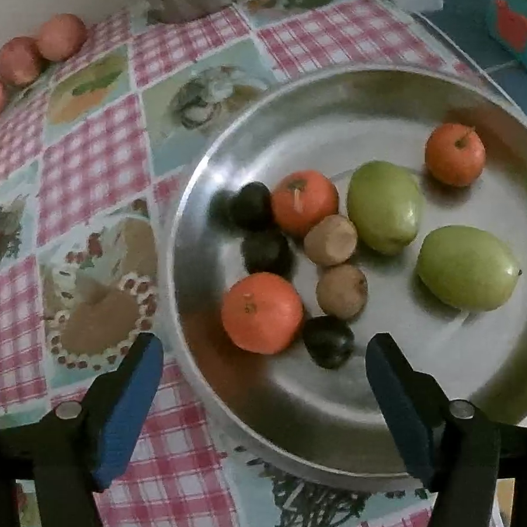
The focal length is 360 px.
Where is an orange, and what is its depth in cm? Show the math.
Position in the image: (262, 309)
Edges: (241, 280), (284, 349)
Span in the image = √((284 − 241)² + (349 − 280)²) = 81 px
Physical span ≈ 3.8 cm
Distance = focal length × physical span ÷ span in the image = 360 × 3.8 ÷ 81 = 16.9 cm
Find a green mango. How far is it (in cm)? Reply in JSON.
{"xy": [469, 267], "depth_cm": 13.7}
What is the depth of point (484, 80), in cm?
21.1
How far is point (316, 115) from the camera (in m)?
0.218
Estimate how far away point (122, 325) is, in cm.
21.4
